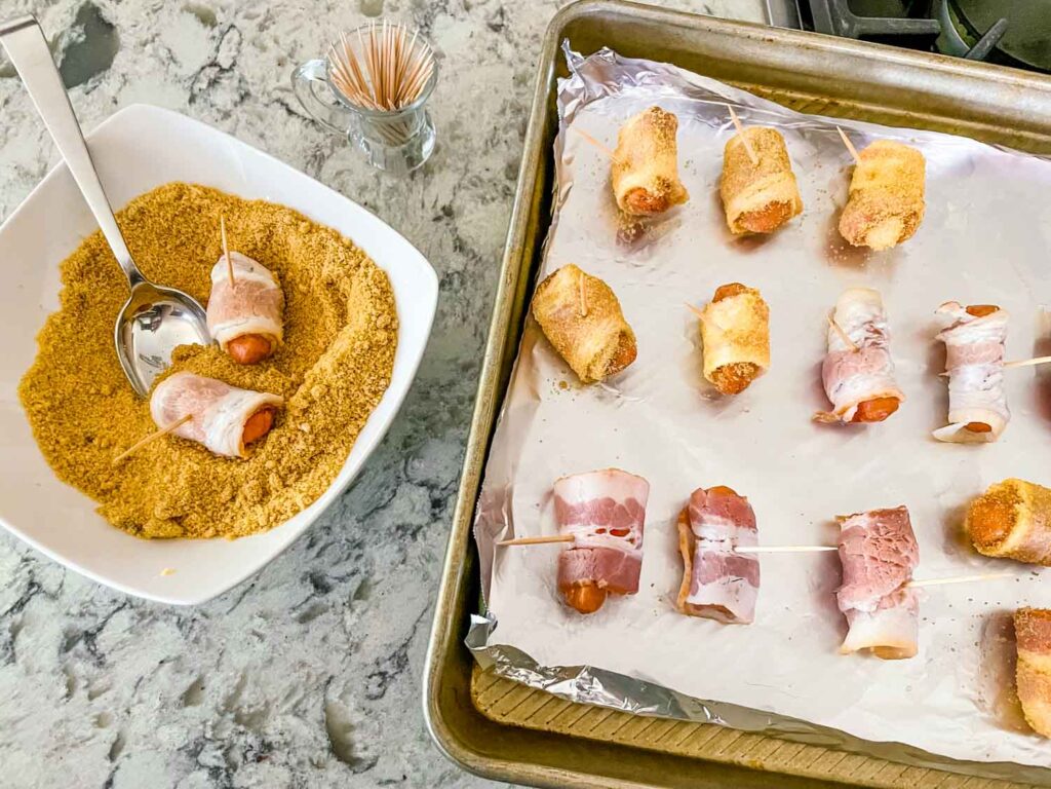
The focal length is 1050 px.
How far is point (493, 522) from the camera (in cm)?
37.1
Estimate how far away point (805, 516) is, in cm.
39.2
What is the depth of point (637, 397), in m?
0.398
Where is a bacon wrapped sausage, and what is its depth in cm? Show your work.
Position in the image: (879, 583)
Opposite edges: (876, 510), (884, 659)
Size in the image = √((884 - 876)² + (659 - 510)²) = 149 px
True size ≈ 5.3 cm
Distance = focal length × true size / size in the image = 1050 × 5.3 / 149 = 37.3 cm
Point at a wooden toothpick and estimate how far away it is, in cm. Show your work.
Position in the image: (961, 578)
Opposite edges: (905, 585), (1017, 573)
Size in the image = √((1017 - 905)² + (585 - 573)²) = 113 px
True size ≈ 4.0 cm
Distance = focal length × true size / size in the image = 1050 × 4.0 / 113 = 37.2 cm
